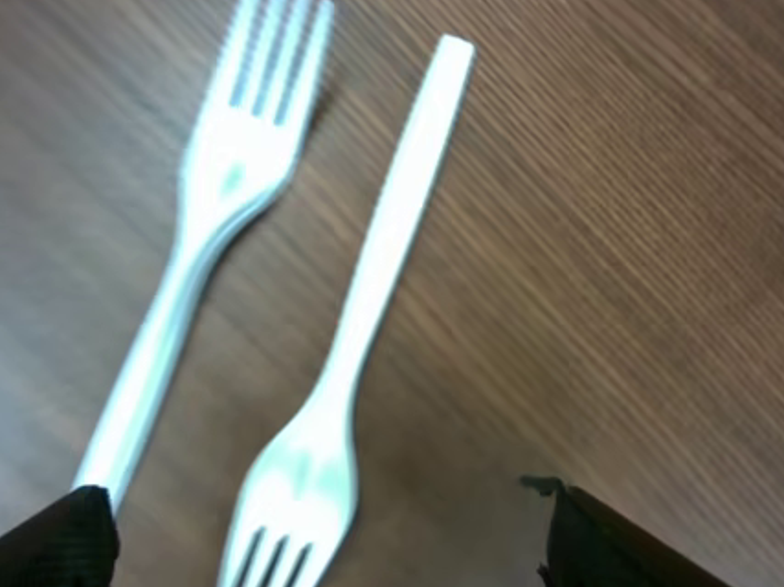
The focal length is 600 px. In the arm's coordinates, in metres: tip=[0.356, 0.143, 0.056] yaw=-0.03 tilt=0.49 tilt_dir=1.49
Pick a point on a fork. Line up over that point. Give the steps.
Fork: at (243, 153)
Going straight down, the gripper lands at: (325, 439)
Error right in the picture ≈ -0.022 m
Error up in the picture ≈ 0.076 m
Picture right, in the arm's axes = (cos(yaw), sin(yaw)) = (cos(-0.03), sin(-0.03)) = (1.000, -0.030)
Picture up, in the arm's axes = (-sin(yaw), cos(yaw)) = (0.030, 1.000)
Move = error right * picture right + error up * picture up = -0.022 * (1.000, -0.030) + 0.076 * (0.030, 1.000) = (-0.020, 0.077) m
New position = tip + move = (0.356, 0.143) + (-0.020, 0.077) = (0.336, 0.220) m
Distance to move = sqrt((-0.020)^2 + 0.077^2) = 0.080 m
Lined up before moving (within 0.02 m)? 0.080 >= 0.02, so no
